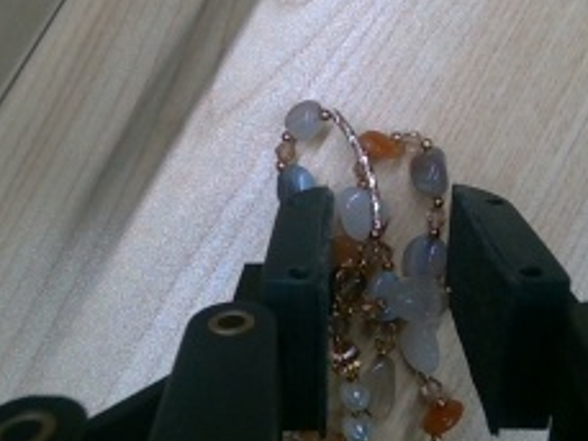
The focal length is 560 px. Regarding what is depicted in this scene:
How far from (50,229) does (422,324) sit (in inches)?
3.06

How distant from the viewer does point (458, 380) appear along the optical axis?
10.8 cm

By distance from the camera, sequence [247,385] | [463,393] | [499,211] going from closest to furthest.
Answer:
[247,385] → [499,211] → [463,393]

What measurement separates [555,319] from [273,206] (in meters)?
0.060

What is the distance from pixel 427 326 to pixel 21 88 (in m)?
0.097

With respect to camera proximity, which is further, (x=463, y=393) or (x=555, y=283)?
(x=463, y=393)

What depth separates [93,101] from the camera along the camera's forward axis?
0.118 m

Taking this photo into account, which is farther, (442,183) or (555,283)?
(442,183)

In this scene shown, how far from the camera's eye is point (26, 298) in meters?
0.118

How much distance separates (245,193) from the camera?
0.114 metres

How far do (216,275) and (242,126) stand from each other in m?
0.031

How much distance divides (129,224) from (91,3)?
0.157ft

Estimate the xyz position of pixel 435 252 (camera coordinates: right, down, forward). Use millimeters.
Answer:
(27, 6, 103)

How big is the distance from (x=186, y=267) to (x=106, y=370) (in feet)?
0.085

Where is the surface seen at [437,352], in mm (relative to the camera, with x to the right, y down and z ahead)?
(28, 26, 109)

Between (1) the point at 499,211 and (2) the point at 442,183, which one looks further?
(2) the point at 442,183

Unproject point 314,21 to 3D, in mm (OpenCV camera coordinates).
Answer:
(4, -41, 115)

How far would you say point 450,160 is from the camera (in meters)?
0.110

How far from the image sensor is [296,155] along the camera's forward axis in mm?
114

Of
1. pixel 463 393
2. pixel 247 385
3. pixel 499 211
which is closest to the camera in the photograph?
pixel 247 385

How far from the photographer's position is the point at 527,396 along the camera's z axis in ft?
0.242

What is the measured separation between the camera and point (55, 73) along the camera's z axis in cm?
11.9

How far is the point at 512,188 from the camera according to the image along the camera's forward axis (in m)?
0.109
